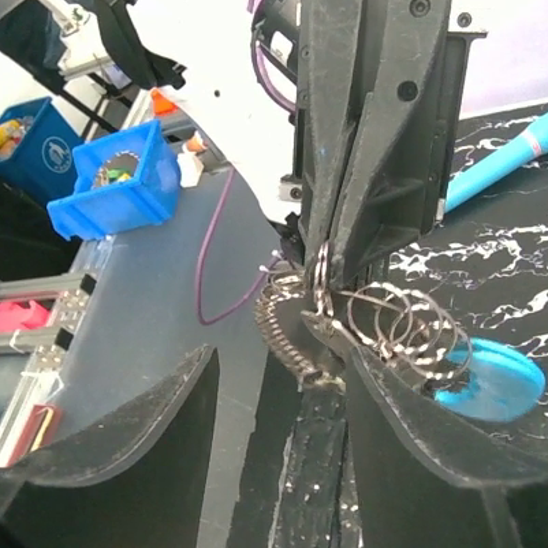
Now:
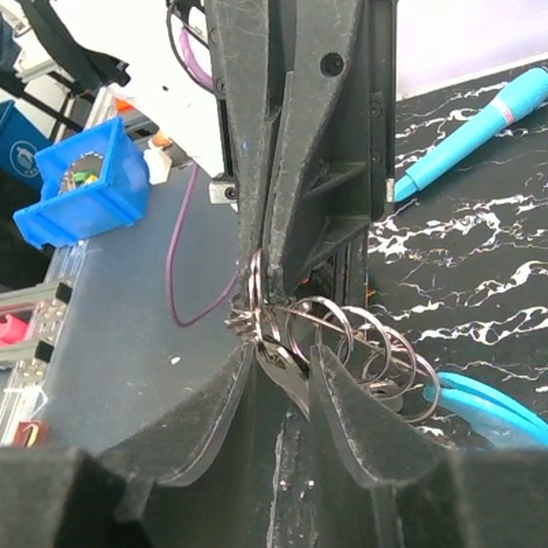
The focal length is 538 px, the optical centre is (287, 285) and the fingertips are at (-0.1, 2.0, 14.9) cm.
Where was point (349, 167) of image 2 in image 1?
[407, 183]
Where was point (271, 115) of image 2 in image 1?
[347, 128]
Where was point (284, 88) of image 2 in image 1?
[363, 106]
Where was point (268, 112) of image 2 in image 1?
[346, 125]
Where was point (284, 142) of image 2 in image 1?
[358, 153]
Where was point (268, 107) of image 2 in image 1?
[346, 120]
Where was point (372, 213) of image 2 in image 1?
[422, 227]
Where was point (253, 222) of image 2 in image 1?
[323, 217]
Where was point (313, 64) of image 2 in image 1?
[391, 89]
